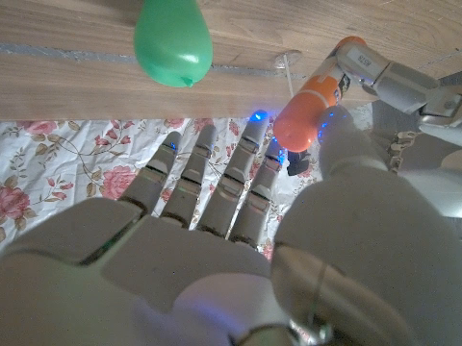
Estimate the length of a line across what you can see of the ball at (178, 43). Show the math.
Physical size ≈ 6.7 cm
Edges: (133, 43), (212, 43)
Size in the image = 212 - 133 = 79 px
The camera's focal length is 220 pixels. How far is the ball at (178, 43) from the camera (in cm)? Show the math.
Distance from the camera = focal length × physical size / size in the image = 220 × 6.7 / 79 = 18.7 cm
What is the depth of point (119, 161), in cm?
51.0
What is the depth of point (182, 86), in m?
0.215
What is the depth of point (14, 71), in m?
0.269
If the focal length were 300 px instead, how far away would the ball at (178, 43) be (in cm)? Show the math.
Distance from the camera = focal length × physical size / size in the image = 300 × 6.7 / 79 = 25.4 cm
